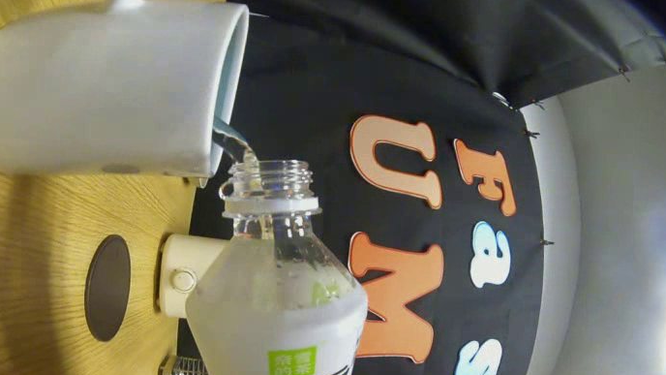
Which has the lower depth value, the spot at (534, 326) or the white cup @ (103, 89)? Going with the white cup @ (103, 89).
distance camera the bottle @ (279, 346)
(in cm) It's 6.9 centimetres away.
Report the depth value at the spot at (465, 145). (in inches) 40.2 inches from the camera.
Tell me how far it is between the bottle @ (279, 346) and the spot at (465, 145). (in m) I'd say 1.084 metres.
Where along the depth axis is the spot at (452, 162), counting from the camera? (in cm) Looks like 96.3 centimetres.
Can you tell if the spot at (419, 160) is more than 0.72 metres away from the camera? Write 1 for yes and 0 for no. 1
